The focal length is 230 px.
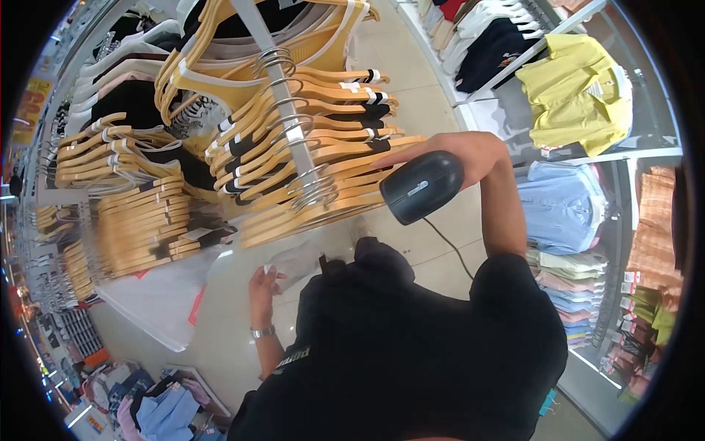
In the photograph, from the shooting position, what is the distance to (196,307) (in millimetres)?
529

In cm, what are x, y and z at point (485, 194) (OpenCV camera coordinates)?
(23.0, -4.1, 31.5)

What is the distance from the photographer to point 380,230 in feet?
4.420

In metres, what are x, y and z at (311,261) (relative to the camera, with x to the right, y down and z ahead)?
(-0.112, 0.142, 0.745)

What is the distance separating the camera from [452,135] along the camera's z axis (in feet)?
0.806

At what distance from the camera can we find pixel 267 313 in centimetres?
44.7

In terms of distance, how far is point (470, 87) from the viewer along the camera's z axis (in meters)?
1.029

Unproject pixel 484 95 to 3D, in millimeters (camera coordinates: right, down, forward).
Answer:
(885, -785, 1066)

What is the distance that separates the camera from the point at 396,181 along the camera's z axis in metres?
0.258

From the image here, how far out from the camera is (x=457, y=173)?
24.0 cm

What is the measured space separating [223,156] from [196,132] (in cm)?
30.8

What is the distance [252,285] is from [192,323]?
290 millimetres

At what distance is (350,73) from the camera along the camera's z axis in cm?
34.6

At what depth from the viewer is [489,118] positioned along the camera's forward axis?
1.122 meters
